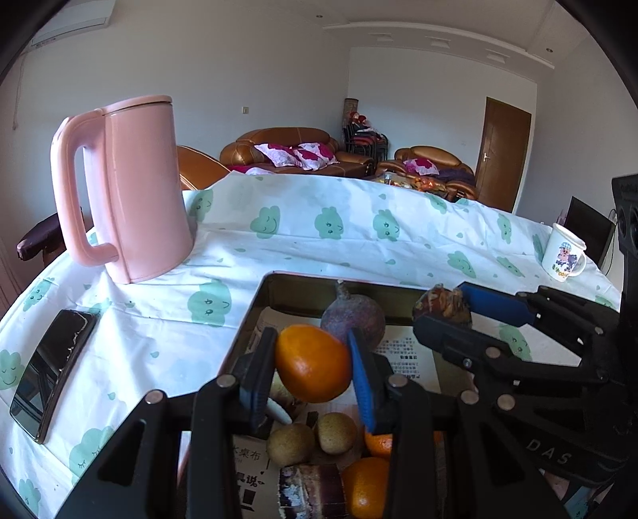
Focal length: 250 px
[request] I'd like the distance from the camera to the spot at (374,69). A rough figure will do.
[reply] The spot at (374,69) appears at a camera distance of 326 cm.
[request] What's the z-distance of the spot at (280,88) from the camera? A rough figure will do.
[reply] Looking through the camera, the spot at (280,88) is about 256 cm away.
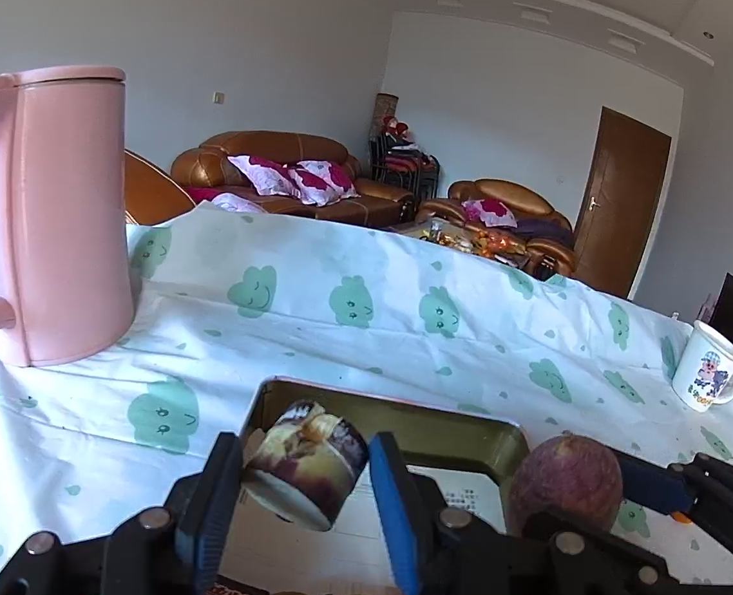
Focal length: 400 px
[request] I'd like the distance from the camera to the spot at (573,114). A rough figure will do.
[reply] The spot at (573,114) appears at a camera distance of 362 cm.
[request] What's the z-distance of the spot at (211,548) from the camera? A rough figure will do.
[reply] Looking through the camera, the spot at (211,548) is about 7 cm away.
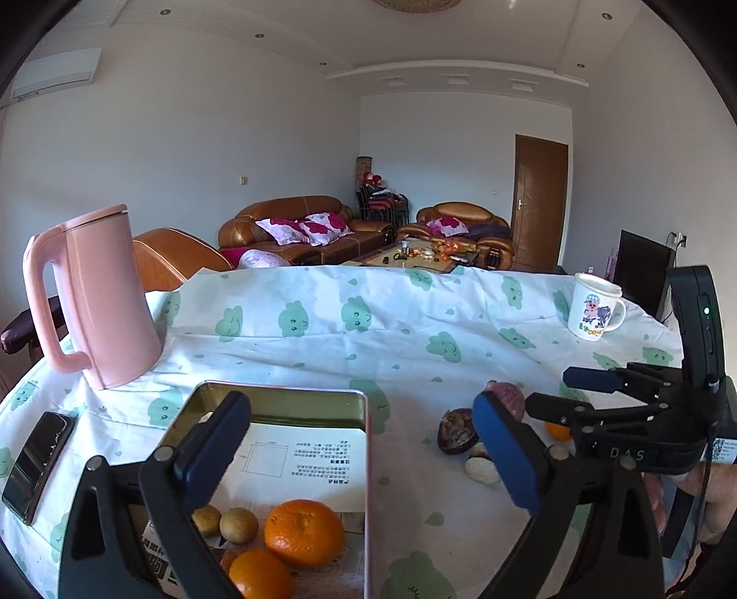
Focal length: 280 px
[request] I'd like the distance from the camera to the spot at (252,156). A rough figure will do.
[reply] The spot at (252,156) appears at a camera distance of 253 cm.
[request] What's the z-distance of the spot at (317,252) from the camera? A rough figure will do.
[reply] Looking through the camera, the spot at (317,252) is about 242 cm away.
